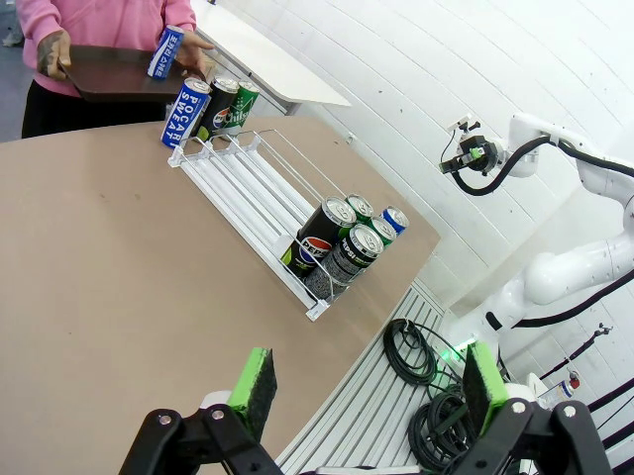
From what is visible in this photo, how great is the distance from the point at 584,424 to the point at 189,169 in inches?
25.19

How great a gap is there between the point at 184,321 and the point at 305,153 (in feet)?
2.04

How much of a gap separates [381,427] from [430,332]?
381mm

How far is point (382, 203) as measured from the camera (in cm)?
100.1

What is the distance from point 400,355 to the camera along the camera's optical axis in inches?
32.58

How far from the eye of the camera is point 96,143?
51.6 centimetres

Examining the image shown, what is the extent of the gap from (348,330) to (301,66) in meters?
1.47

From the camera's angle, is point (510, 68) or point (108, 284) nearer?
point (108, 284)

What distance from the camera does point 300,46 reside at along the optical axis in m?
2.06

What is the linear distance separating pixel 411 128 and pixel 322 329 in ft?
5.37

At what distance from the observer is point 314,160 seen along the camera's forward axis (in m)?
0.93

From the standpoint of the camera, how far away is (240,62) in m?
1.22

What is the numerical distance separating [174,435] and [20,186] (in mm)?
491

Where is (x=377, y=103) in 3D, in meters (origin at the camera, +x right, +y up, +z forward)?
(0.353, 0.797, 1.941)

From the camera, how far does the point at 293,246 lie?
545 mm

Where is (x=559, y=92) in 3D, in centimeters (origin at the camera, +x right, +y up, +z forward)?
(122.7, 75.5, 140.6)

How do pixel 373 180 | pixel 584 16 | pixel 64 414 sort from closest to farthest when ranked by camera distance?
pixel 64 414
pixel 373 180
pixel 584 16

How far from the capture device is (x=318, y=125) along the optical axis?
1143 mm

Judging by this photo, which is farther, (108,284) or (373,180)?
(373,180)

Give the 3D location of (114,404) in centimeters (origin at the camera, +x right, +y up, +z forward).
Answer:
(-20.7, -16.6, 29.9)

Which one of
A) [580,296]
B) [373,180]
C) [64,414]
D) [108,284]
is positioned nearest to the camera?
[64,414]

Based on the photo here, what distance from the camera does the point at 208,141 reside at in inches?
27.26

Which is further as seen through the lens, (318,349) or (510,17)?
(510,17)
